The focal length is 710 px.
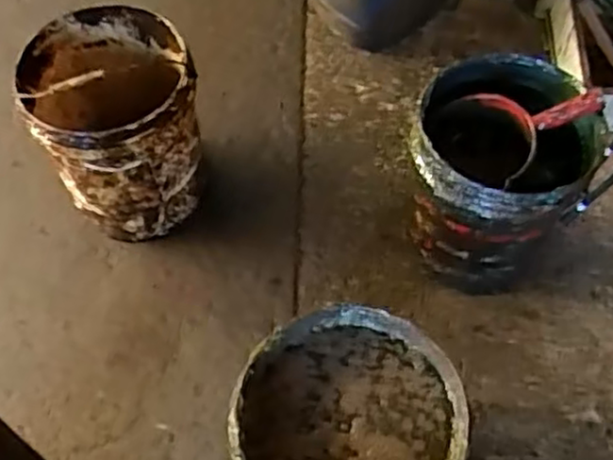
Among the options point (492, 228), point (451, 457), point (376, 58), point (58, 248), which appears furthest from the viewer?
point (376, 58)

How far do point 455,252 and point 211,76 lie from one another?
2.616 feet

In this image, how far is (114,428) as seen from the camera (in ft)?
4.192

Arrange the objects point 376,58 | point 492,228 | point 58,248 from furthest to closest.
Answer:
1. point 376,58
2. point 58,248
3. point 492,228

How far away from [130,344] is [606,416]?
916mm

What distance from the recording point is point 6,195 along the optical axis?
159.4 cm

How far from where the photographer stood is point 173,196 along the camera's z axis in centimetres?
142.5

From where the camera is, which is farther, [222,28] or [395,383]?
[222,28]

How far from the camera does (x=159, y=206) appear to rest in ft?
4.619

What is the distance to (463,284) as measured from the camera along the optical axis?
1.402 meters

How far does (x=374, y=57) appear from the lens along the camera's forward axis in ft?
5.908

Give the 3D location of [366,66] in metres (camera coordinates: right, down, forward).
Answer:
(0.151, -0.411, 1.784)

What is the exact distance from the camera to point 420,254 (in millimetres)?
1384

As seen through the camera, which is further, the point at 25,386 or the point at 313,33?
the point at 313,33

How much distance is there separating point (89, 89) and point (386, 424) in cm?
95.1

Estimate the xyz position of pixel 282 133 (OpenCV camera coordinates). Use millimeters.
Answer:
(-57, -228, 1677)

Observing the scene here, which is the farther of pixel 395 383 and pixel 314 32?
pixel 314 32

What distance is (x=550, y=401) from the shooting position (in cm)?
131.6

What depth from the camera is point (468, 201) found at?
44.91 inches

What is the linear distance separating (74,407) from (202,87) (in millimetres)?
826

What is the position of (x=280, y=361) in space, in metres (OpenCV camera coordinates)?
(-0.037, 0.185, 0.995)

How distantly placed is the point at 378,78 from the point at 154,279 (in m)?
0.744

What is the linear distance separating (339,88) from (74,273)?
0.771 metres
